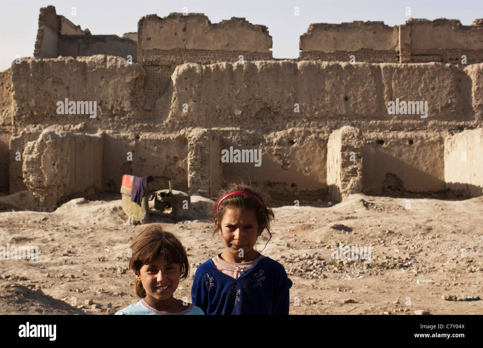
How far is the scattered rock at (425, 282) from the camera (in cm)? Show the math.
Edges: (416, 282), (432, 281)
True size ≈ 20.4 cm
Size in the image = √((432 - 416)² + (282 - 281)²) = 16 px
Focal length ≈ 470 px
Distance from the camera = focal length · true size / size in the image = 470 · 20.4 / 16 = 599.2 cm
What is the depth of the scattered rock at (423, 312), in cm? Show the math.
Edges: (413, 312), (430, 312)
True size ≈ 16.3 cm
Size in the image = 430 - 413 = 17 px
Distance from the camera = focal length · true size / size in the image = 470 · 16.3 / 17 = 450.6 cm
